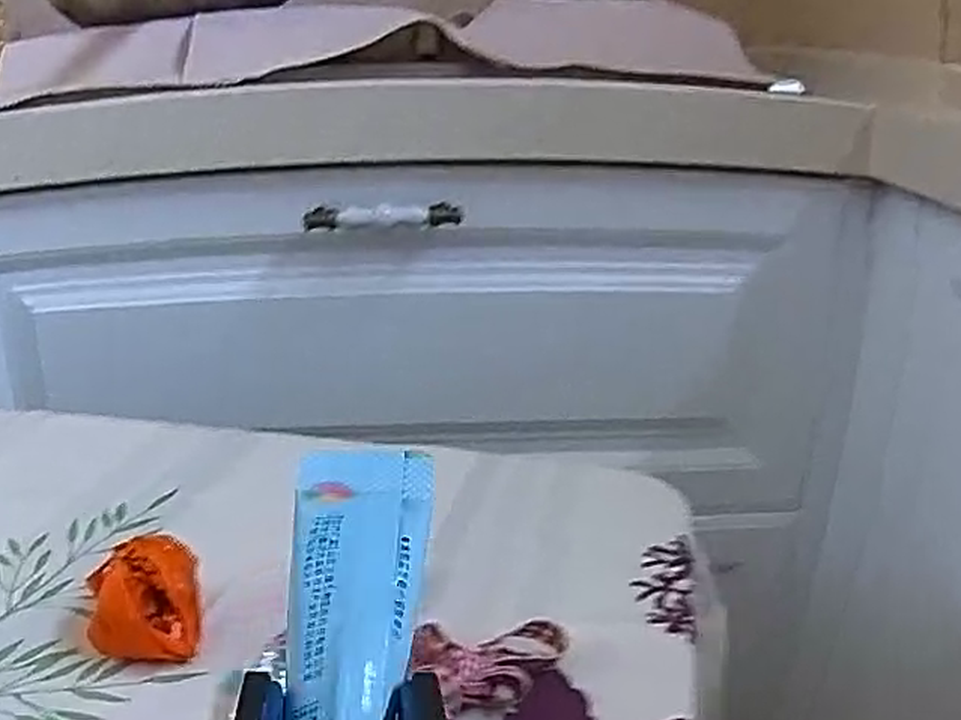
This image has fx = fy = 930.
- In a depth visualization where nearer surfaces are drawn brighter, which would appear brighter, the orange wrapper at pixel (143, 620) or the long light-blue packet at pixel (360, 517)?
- the long light-blue packet
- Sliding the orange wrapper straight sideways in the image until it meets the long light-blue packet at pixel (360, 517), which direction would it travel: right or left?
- right
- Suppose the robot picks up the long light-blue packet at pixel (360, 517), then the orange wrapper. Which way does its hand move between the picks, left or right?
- left
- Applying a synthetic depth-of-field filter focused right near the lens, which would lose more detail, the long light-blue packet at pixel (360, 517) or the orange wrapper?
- the orange wrapper
